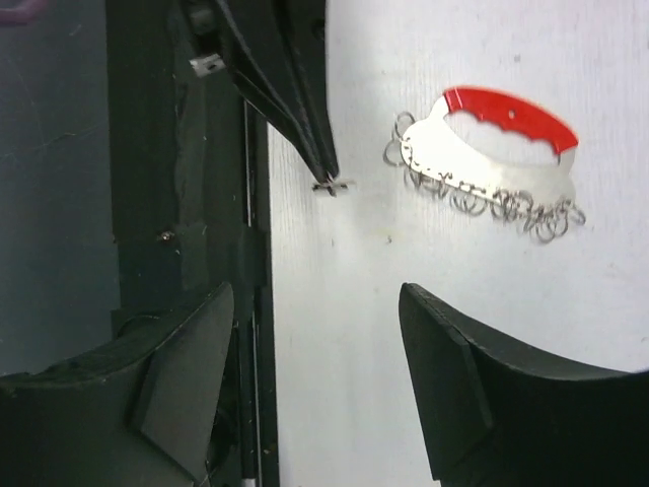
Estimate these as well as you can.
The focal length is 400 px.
Operator: I need the actual distance from point (648,177) to point (48,351), not the on-screen one.
Options: 249 millimeters | 866 millimeters | 571 millimeters | 377 millimeters
Robot: 571 millimeters
Operator: I need the actual distance from point (358,121) to point (464,143), not the on-screen one.
Options: 194 millimeters | 397 millimeters | 94 millimeters
Robot: 94 millimeters
Operator: I need the actual distance from point (574,230) to point (127,312), not the on-screen one.
Options: 410 millimeters | 199 millimeters
Robot: 410 millimeters
Operator: Find the depth of point (464,143).
Options: 199 millimeters | 343 millimeters
Robot: 343 millimeters
Operator: farther from camera: point (574,230) than point (127,312)?
Options: No | Yes
Robot: No
